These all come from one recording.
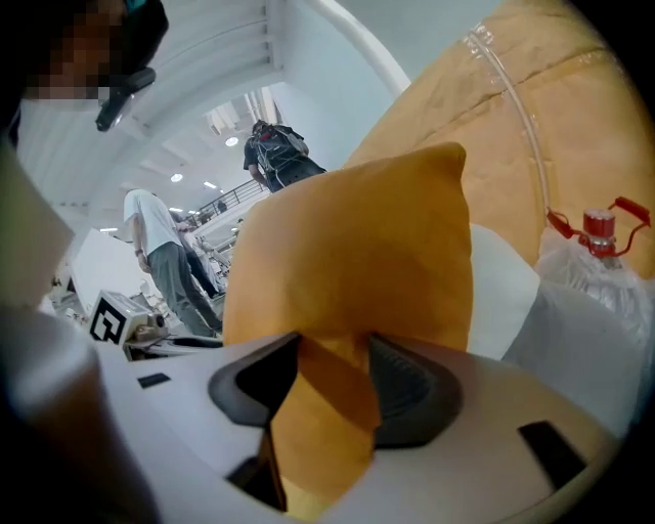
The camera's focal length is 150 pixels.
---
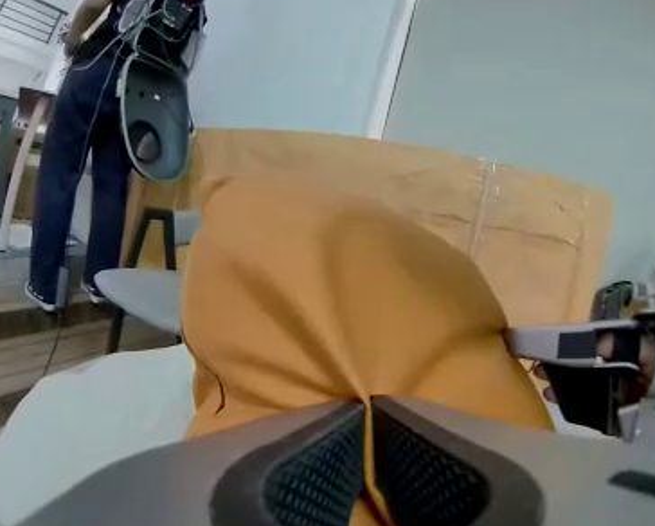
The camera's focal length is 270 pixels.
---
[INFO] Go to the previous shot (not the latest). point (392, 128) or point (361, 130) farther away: point (361, 130)
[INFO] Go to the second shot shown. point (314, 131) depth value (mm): 929
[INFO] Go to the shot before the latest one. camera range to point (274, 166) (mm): 1070
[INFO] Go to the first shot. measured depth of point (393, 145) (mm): 631
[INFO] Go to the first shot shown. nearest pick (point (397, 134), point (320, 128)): point (397, 134)
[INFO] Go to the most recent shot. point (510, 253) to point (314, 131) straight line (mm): 775
